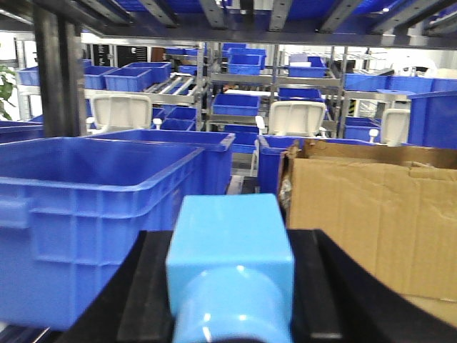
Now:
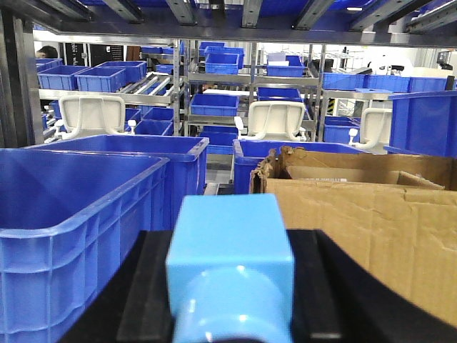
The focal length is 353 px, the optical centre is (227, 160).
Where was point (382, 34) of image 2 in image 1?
[401, 37]
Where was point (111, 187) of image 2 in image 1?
[152, 173]
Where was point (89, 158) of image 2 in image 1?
[135, 146]
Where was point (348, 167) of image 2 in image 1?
[366, 157]
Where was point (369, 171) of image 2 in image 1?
[385, 162]
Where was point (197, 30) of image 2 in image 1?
[227, 33]
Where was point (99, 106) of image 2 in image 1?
[128, 104]
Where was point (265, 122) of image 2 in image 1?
[285, 121]
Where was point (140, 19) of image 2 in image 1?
[176, 24]
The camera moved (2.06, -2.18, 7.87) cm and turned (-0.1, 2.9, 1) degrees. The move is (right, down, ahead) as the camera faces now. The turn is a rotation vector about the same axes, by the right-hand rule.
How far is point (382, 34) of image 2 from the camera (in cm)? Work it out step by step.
Match in image 1: (401, 37)
Lens distortion: small
With the camera's turn undone = (401, 37) rotated by (0.1, -2.9, -1) degrees = (377, 36)
Shift in x = 377 - 382 = -5 px, too small to triangulate
Depth ≈ 92.6 cm
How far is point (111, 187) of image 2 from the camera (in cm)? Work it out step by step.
Match in image 1: (152, 173)
Lens distortion: small
With the camera's turn undone = (152, 173) rotated by (0.1, -2.9, -1) degrees = (133, 174)
Shift in x = 133 - 111 = 22 px
Pixels from centre = 133 - 227 = -94 px
Depth = (focal length * move right - pixels from centre * move ahead) / shift = (353 * 2.06 - (-94) * 7.87) / 22 = (727.18 - (-739.78)) / 22 = 1466.96 / 22 = 66.7 cm
